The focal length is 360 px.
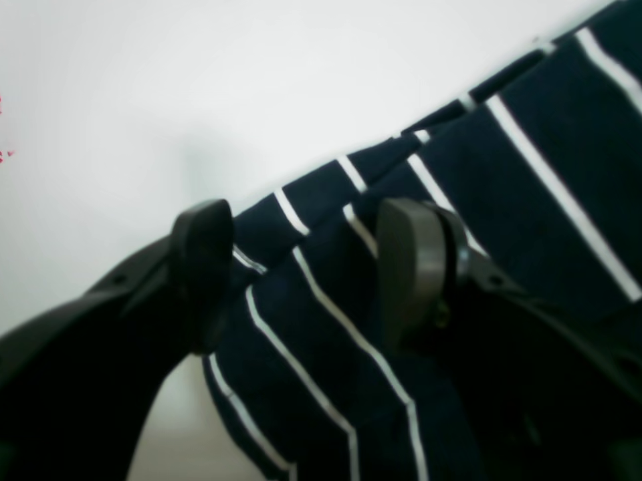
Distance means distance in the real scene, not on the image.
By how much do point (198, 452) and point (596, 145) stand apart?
0.214m

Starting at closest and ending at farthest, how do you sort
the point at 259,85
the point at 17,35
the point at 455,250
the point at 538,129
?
the point at 455,250 → the point at 538,129 → the point at 259,85 → the point at 17,35

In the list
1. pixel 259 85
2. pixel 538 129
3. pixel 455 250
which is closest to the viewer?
pixel 455 250

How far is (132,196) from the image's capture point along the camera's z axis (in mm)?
194

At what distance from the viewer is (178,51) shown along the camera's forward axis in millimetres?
177

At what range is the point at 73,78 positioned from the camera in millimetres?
210

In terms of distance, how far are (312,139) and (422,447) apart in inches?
4.91

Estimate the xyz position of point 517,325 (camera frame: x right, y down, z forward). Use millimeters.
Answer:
(37, 16, 70)

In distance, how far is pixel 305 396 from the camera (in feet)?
0.479

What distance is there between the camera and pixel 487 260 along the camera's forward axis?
90mm

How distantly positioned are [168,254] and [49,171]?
196 millimetres

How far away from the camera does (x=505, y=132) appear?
0.118 m

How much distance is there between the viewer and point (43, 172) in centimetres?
22.5

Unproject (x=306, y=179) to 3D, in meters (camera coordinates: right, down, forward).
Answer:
(-0.006, -0.025, 0.148)

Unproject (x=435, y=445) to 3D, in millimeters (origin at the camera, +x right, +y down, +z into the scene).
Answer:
(41, 74, 130)

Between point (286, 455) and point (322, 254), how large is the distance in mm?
86

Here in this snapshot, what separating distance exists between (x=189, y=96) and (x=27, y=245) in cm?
16.2

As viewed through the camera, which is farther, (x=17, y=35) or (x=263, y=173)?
(x=17, y=35)

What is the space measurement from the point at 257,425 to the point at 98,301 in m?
0.107

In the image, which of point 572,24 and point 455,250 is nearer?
point 455,250

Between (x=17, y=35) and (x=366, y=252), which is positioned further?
(x=17, y=35)

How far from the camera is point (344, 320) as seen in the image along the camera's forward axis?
142 mm

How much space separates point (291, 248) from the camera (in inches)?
5.93
